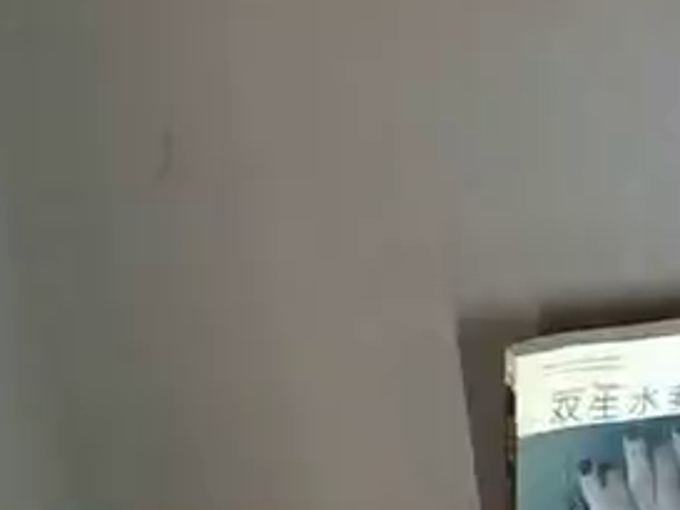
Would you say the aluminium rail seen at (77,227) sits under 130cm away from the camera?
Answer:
no aluminium rail in this image
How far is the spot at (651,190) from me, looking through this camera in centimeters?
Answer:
51cm
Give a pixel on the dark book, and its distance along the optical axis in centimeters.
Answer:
(648,483), 53cm
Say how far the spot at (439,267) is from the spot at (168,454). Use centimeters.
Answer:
18cm
